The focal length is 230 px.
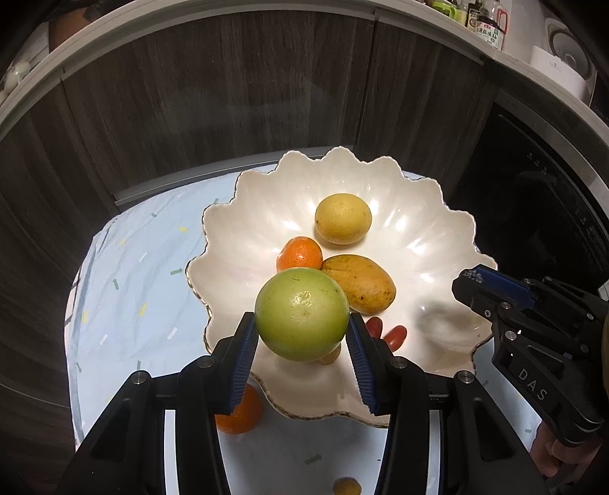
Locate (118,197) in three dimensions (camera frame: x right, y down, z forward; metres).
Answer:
(-0.430, -0.145, 0.415)

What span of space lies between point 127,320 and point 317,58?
499 mm

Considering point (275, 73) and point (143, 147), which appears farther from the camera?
point (143, 147)

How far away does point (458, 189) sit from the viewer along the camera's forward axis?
25.13 inches

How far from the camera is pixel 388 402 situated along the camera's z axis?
0.208 ft

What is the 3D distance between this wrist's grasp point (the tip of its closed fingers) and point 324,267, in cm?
9.3

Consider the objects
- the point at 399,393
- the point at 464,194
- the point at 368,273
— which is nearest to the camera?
the point at 399,393

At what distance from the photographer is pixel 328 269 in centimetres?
21.3

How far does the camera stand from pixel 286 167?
25.7cm

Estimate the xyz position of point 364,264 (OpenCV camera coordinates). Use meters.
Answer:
(0.057, 0.005, 0.207)

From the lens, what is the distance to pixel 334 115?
1.393 ft

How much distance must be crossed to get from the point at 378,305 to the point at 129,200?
0.545 m

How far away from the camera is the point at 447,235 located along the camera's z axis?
23.2 cm

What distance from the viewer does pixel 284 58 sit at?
299 millimetres

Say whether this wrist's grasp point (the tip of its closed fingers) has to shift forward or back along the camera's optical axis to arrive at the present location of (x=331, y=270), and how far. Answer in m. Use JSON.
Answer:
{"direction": "forward", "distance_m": 0.080}

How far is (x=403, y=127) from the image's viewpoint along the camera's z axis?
476mm

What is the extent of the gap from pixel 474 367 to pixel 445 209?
0.180 m

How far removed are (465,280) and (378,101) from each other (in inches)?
17.99

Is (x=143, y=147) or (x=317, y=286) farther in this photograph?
(x=143, y=147)

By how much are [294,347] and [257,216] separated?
0.177 meters

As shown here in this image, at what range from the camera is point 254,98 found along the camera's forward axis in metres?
0.354

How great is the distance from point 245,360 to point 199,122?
0.437 meters

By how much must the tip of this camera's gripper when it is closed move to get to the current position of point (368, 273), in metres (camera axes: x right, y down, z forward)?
(0.060, -0.022, 0.070)

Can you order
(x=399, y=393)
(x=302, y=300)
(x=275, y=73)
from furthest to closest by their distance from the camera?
(x=275, y=73) → (x=302, y=300) → (x=399, y=393)

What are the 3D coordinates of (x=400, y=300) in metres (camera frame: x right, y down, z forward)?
(0.103, 0.043, 0.225)

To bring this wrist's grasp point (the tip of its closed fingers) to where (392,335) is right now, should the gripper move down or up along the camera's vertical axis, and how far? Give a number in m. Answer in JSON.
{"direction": "down", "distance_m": 0.034}
